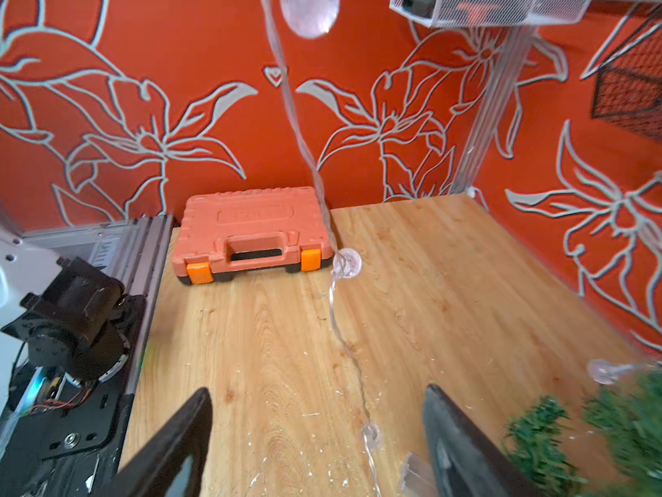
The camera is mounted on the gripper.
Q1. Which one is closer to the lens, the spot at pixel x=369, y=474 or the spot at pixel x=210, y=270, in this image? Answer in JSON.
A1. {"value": "spot at pixel x=369, y=474"}

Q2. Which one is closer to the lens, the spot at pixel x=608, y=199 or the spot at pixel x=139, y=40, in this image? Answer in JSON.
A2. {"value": "spot at pixel x=139, y=40"}

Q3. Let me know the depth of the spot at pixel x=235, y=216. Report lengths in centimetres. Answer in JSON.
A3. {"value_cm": 51.7}

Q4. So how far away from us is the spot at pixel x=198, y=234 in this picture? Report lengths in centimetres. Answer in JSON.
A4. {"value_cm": 47.6}

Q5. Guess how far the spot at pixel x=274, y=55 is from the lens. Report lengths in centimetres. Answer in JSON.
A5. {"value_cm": 47.5}

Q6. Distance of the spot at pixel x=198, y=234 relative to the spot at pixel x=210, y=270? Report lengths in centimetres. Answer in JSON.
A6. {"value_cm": 7.1}

